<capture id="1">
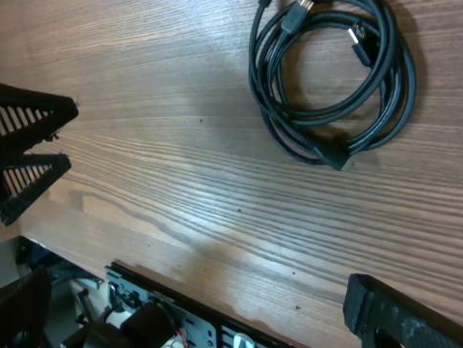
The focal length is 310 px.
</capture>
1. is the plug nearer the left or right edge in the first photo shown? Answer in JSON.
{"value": "right"}
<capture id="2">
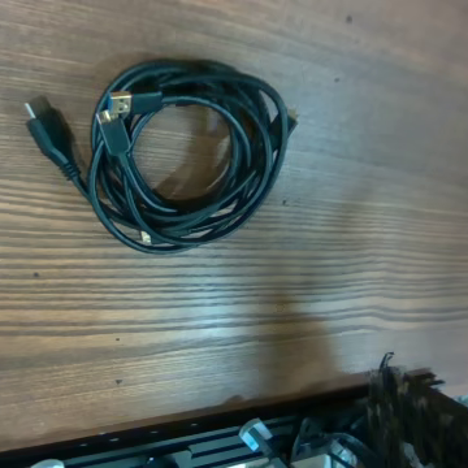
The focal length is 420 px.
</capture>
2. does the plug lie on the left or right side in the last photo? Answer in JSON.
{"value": "left"}
